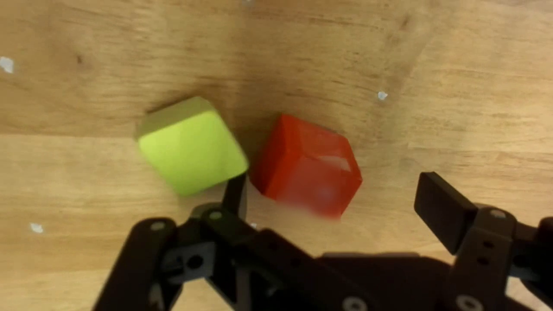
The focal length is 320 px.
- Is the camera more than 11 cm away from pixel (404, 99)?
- Yes.
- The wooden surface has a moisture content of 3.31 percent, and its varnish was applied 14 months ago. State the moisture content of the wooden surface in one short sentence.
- The wooden surface has a moisture content of 3.31 percent.
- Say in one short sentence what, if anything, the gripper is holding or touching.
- The gripper isn't holding anything, though its left finger is right by the blocks and may be touching them.
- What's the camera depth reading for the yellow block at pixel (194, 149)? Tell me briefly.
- 12.1 cm.
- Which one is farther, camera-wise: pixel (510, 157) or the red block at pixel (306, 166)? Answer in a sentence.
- That's pixel (510, 157).
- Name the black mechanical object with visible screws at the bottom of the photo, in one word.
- Gripper
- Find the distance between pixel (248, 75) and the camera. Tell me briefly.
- Roughly 14.4 cm.
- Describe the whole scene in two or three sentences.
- A yellow-green block and a red block sit close together on a light wooden surface with visible grain and a few small pale specks. The black fingers of a gripper reach in from the bottom of the view, with one finger near the two blocks and the other off to the right.
